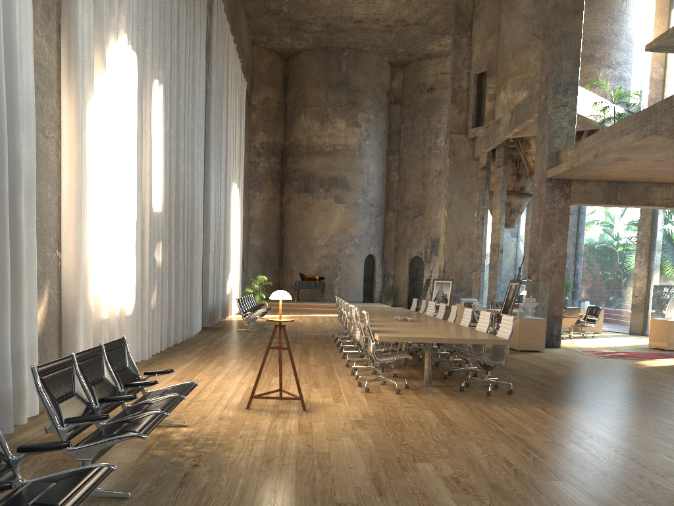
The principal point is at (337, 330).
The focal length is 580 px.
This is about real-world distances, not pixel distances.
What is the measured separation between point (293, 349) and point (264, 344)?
99 centimetres

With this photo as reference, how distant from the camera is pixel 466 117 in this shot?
1980 cm

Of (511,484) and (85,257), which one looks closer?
(511,484)

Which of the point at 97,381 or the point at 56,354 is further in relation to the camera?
the point at 56,354

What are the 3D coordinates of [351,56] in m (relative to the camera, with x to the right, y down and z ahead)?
(0.65, -12.15, 25.58)

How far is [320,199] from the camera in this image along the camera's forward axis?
26.1 metres

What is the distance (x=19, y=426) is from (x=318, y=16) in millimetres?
21828

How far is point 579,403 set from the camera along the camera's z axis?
7.14 metres

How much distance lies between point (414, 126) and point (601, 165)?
16681 millimetres

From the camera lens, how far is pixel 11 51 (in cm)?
467

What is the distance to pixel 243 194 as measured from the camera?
23.8m

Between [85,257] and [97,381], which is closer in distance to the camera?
[97,381]

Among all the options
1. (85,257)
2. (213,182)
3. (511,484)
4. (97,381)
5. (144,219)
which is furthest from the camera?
(213,182)

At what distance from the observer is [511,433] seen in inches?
220

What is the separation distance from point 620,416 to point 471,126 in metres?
15.3

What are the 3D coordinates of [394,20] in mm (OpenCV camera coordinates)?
(2251, -12152, 22609)

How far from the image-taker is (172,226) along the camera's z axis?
1031 centimetres

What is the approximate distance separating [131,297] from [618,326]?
31213mm

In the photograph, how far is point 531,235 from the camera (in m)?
13.8

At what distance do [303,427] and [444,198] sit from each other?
1614 cm

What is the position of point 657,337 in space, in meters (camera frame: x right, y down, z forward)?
(7.75, 0.14, 13.97)

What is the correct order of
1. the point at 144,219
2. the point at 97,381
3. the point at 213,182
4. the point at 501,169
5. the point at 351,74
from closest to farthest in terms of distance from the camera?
1. the point at 97,381
2. the point at 144,219
3. the point at 213,182
4. the point at 501,169
5. the point at 351,74

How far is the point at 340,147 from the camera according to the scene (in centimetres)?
2588
